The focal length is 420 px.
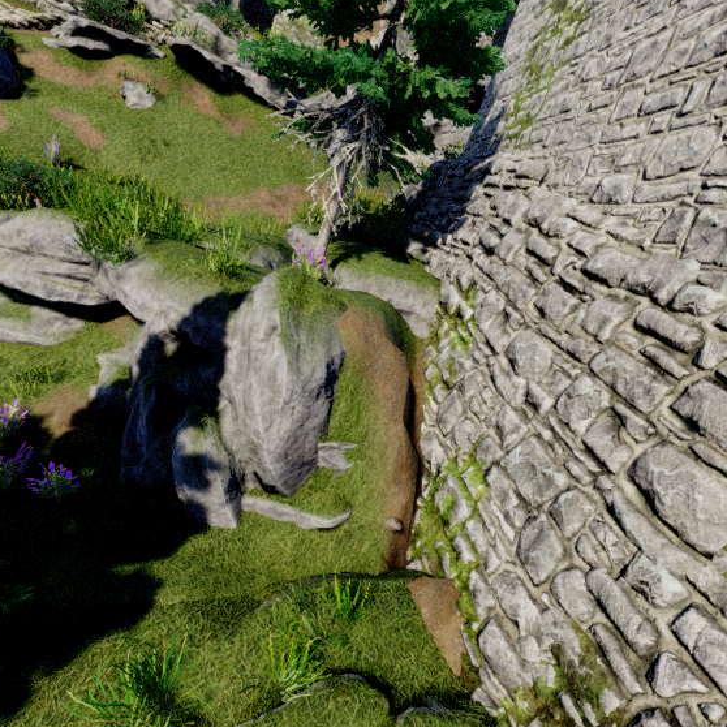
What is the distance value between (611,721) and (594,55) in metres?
9.57

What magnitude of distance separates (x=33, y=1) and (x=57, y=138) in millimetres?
12007

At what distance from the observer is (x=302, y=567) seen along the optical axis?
5742 millimetres

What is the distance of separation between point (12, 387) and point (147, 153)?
11240 mm

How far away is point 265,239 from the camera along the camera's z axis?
10.6m

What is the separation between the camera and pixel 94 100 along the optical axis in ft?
49.8

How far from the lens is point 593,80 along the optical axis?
23.9 ft

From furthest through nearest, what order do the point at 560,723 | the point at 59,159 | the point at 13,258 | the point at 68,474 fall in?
the point at 59,159, the point at 13,258, the point at 68,474, the point at 560,723

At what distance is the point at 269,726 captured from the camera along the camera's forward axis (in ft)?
12.3

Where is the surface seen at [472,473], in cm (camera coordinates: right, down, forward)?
(155, 157, 579)

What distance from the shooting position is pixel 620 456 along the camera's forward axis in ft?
13.1

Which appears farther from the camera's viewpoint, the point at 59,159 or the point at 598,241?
the point at 59,159

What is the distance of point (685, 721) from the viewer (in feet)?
9.00

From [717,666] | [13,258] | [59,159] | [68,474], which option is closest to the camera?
[717,666]

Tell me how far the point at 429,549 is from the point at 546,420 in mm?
2479

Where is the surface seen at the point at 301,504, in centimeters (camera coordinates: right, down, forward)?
(-89, 206, 595)

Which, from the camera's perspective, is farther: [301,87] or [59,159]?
[301,87]

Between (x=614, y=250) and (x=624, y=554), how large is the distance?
11.6 ft

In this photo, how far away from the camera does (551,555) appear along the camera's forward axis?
13.7ft

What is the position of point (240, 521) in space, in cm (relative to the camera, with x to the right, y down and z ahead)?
(-174, 226, 585)

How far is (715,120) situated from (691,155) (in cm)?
36

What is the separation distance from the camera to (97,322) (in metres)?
8.13

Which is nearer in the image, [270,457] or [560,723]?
[560,723]
